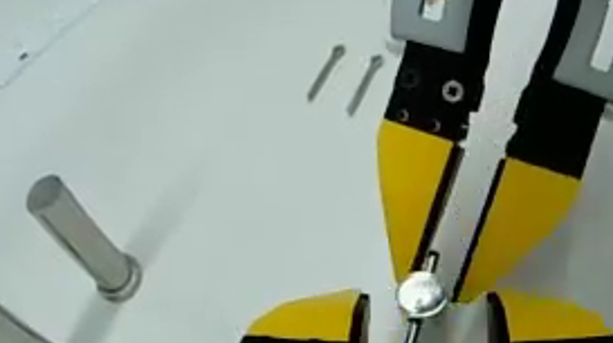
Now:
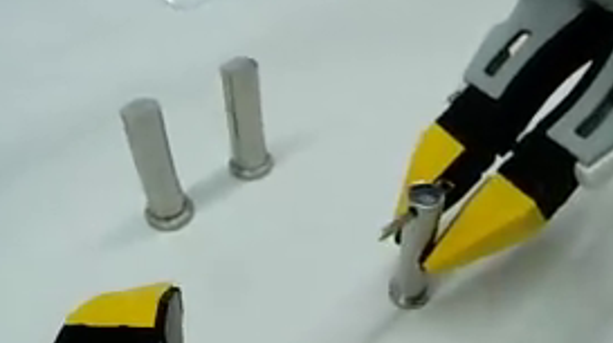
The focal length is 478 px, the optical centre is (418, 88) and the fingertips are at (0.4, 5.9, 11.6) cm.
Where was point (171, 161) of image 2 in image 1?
[28, 330]
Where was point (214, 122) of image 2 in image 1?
[52, 259]
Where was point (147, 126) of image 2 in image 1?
out of view
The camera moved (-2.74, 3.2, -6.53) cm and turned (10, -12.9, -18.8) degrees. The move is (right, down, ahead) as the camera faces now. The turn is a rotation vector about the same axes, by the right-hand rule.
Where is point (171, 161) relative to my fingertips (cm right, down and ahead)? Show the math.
Same point in image 1: (28, 330)
Lens distortion: too large to triangulate
Depth ~ 20.2 cm
Right of the camera ~ -11.7 cm
Down from the camera ~ 3.5 cm
Offset = (right, down, depth) - fingertips = (-11.7, 3.5, 20.2) - (0.4, 5.9, 11.6) = (-12.1, -2.4, 8.6) cm
Between the fingers? no
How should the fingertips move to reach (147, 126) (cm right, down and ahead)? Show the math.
Same point in image 1: out of view, so can't triangulate
Depth ~ 18.3 cm
Right of the camera ~ -11.8 cm
Down from the camera ~ 1.7 cm
Offset = (right, down, depth) - fingertips = (-11.8, 1.7, 18.3) - (0.4, 5.9, 11.6) = (-12.2, -4.2, 6.7) cm
Between the fingers? no
